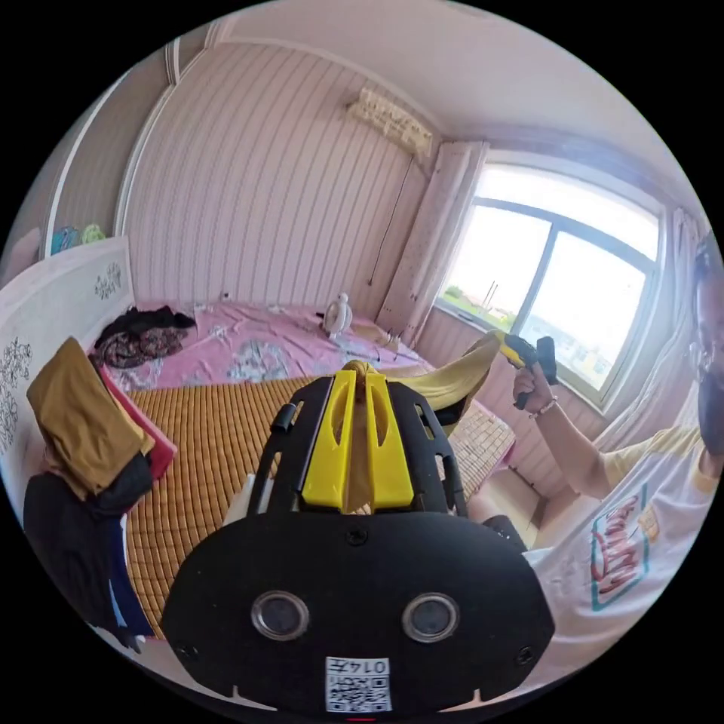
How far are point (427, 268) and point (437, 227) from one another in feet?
1.93

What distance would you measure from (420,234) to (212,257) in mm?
2551

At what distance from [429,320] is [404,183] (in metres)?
1.92

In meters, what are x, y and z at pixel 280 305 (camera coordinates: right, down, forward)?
(-0.953, -0.730, 2.197)

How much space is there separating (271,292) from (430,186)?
105.15 inches

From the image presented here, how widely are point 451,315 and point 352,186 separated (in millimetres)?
1929

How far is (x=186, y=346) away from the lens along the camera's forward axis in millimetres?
1050

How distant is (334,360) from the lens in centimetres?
149.3

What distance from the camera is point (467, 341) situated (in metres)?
2.23

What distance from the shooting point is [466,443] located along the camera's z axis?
113.1cm

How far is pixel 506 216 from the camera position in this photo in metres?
2.00

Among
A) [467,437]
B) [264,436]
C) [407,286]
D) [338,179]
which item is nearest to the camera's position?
[264,436]

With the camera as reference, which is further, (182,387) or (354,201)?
(354,201)

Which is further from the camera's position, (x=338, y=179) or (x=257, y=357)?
(x=338, y=179)

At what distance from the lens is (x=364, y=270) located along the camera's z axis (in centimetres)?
259.8

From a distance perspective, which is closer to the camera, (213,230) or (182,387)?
(182,387)

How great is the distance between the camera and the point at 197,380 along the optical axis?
866 millimetres

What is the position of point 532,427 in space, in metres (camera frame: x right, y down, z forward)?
(1.614, 0.555, 1.645)

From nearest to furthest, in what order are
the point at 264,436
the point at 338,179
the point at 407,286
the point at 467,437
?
1. the point at 264,436
2. the point at 467,437
3. the point at 338,179
4. the point at 407,286

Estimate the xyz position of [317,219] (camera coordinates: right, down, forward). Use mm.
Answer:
(-523, -1645, 1953)

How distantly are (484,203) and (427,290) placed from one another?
1.69 metres

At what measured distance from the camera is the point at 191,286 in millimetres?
1587

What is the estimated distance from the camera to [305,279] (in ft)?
7.40
